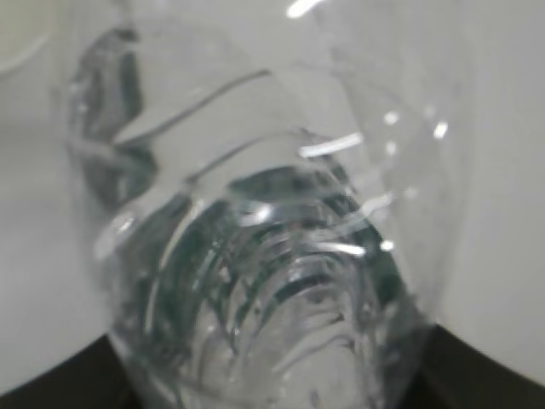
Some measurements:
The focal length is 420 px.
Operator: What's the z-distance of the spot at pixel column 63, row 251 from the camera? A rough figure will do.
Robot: 22 centimeters.
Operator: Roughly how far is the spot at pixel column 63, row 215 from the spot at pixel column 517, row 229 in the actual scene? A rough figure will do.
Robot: 36 centimeters.
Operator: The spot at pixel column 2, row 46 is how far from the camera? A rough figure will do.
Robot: 22 centimeters.
